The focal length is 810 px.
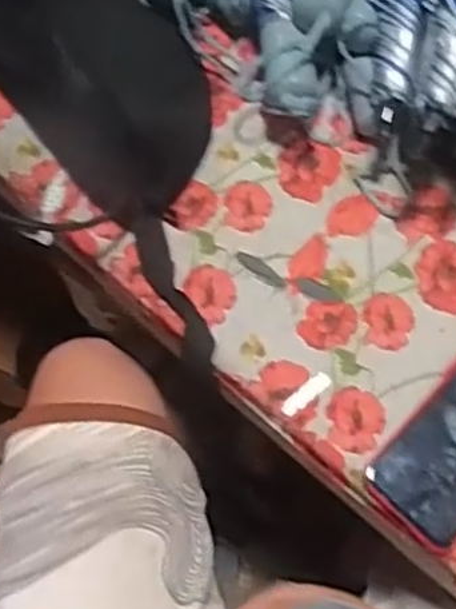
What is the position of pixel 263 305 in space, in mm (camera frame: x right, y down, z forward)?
(26, 0, 571)

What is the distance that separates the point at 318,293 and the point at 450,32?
19.8 cm

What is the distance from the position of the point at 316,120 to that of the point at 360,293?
0.466ft

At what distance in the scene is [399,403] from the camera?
0.543 m

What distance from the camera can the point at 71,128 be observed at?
1.934 ft

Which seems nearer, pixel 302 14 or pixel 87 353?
pixel 302 14

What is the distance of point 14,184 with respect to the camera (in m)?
0.606

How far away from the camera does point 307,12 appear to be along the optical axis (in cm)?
54.7

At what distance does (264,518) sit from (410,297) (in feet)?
2.035

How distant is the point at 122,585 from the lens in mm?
523

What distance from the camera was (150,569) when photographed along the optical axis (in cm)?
53.3

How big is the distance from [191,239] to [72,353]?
0.400 feet

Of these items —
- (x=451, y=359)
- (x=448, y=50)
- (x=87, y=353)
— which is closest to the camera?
(x=448, y=50)

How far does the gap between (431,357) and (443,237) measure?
91 millimetres

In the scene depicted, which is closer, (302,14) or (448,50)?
(448,50)

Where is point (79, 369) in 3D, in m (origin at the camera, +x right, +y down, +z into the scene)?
(-0.107, 0.045, 0.600)

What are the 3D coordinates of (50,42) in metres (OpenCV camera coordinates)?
(-0.124, -0.184, 0.557)

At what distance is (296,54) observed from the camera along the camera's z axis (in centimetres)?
54.4

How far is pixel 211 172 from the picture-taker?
60.1 cm

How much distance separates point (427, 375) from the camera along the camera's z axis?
21.58 inches

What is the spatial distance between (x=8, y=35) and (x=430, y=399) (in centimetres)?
41.1

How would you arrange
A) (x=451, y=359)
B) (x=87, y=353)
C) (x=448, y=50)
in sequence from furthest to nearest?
(x=87, y=353) → (x=451, y=359) → (x=448, y=50)
